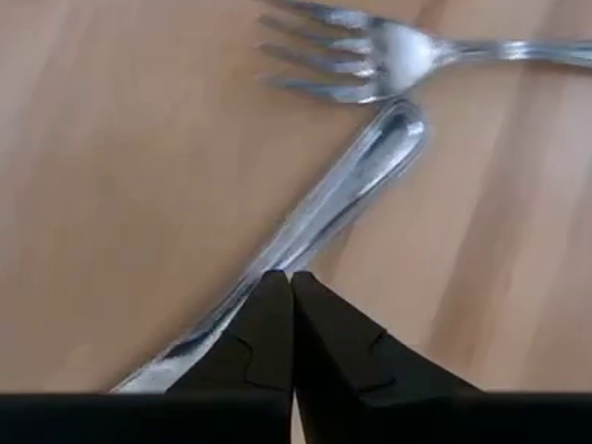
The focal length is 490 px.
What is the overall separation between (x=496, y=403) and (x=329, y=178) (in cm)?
11.7

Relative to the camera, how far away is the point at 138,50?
0.12m

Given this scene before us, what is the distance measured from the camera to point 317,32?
0.15 meters

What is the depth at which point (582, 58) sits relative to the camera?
19.4 centimetres

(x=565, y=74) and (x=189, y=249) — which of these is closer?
(x=189, y=249)

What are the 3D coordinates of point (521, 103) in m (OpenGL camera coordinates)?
(0.080, 0.043, -0.184)

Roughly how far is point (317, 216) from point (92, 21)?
0.272ft

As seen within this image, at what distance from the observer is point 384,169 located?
16.0cm

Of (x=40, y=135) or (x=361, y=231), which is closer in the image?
(x=40, y=135)

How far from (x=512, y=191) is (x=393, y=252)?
2.15 inches

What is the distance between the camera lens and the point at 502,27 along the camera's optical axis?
0.583 feet

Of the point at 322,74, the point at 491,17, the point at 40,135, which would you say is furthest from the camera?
the point at 491,17

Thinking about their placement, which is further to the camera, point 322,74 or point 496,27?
point 496,27

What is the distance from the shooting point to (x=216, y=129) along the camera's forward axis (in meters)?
0.14

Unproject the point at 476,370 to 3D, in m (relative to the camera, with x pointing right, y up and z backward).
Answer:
(0.063, -0.052, -0.181)

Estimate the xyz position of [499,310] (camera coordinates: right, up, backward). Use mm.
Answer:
(72, -32, -184)

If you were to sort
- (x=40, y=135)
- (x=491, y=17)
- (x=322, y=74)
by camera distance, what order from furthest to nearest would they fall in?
(x=491, y=17) → (x=322, y=74) → (x=40, y=135)

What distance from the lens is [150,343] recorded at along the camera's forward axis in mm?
131

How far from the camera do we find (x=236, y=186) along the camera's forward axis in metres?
0.14

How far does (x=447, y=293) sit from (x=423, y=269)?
14 millimetres

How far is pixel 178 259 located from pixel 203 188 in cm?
2.1

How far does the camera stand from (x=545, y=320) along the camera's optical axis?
0.640 feet

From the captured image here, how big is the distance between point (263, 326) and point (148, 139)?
0.238 feet
